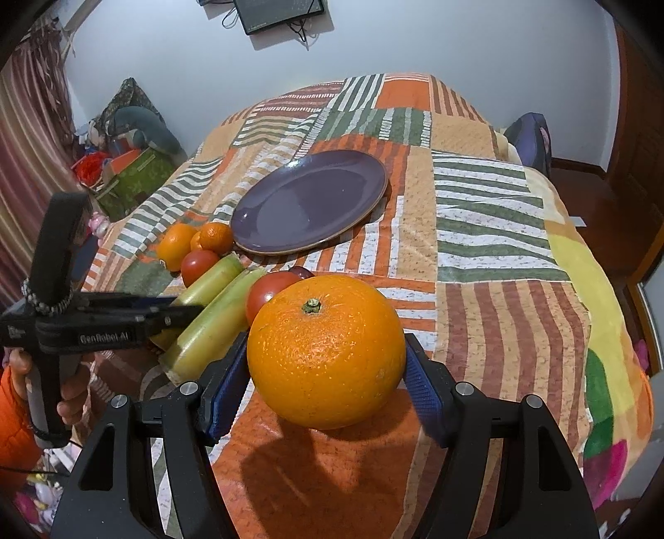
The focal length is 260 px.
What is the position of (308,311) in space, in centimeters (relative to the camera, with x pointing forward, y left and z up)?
(9.3, 0.6, -1.4)

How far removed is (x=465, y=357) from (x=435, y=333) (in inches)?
0.96

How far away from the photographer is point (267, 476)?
10.8 centimetres

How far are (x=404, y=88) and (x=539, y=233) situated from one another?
0.471 meters

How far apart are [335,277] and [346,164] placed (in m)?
0.244

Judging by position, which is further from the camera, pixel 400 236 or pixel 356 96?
pixel 356 96

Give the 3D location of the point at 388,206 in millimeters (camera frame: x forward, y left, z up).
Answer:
(249, -65, 70)

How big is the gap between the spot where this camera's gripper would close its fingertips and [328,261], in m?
0.100

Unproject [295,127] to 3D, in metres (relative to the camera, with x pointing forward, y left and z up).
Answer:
(0.477, 0.062, 0.312)

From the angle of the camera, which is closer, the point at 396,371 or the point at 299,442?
the point at 396,371

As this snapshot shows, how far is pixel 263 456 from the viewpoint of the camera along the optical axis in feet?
0.389

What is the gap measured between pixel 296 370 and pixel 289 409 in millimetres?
17

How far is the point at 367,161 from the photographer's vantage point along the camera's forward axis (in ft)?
0.943

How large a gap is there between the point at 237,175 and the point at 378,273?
1.117 feet

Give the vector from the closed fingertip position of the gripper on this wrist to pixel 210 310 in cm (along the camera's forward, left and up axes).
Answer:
(5.0, 8.7, 0.9)

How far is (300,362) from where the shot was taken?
0.271ft

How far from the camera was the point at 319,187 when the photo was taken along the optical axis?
0.996ft

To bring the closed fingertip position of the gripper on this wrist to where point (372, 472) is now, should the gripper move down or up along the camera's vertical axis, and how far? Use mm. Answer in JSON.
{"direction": "down", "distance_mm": 72}

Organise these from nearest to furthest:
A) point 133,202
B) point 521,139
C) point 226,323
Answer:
point 226,323, point 521,139, point 133,202

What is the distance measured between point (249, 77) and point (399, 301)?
1439mm

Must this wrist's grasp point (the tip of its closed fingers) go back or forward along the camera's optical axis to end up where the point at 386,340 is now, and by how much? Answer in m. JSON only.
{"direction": "back", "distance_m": 0.039}

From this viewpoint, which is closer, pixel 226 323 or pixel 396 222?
pixel 226 323

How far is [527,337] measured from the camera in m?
0.121

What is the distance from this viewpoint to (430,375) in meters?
0.081

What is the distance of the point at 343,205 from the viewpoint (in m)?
0.269

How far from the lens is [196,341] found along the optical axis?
0.164 metres

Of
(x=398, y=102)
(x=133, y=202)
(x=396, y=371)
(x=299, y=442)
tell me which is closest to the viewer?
(x=396, y=371)
